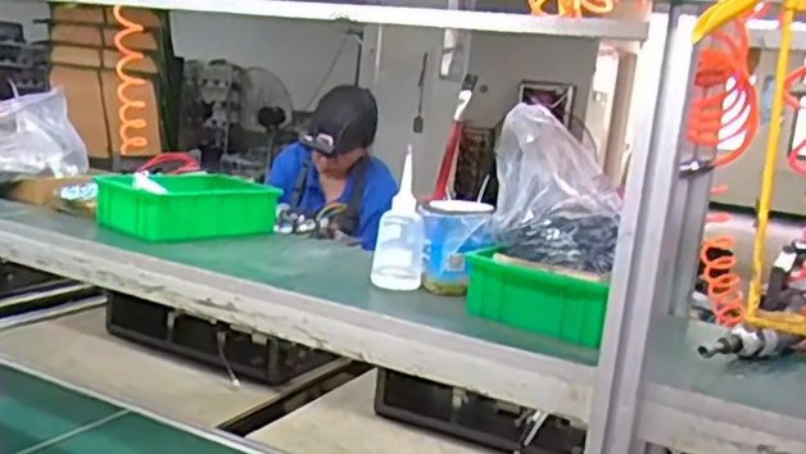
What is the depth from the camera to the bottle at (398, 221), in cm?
104.8
